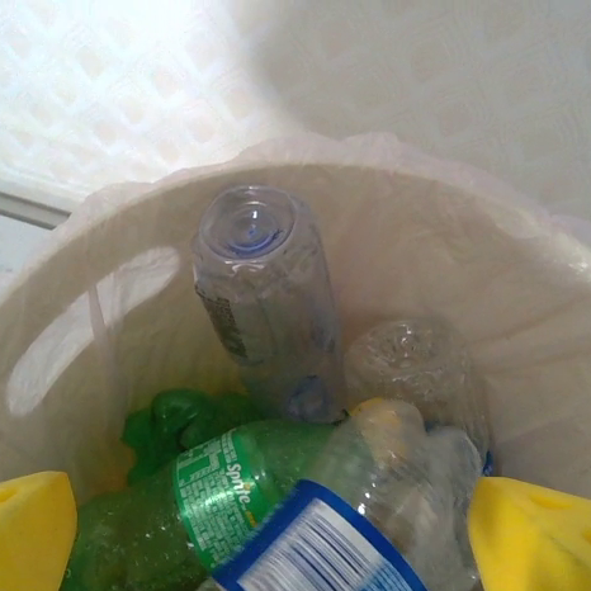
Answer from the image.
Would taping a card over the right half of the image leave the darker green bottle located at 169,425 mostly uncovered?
Yes.
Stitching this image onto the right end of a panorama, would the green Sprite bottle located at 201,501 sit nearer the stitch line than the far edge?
Yes.
